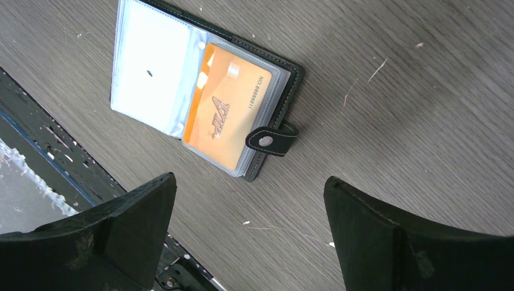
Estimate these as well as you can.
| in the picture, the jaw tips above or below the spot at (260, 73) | below |
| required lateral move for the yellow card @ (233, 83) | left |
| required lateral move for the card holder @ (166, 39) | left |
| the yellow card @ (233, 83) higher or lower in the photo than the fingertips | higher |
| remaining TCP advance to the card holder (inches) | 4.2 |
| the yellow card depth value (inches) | 7.4 |
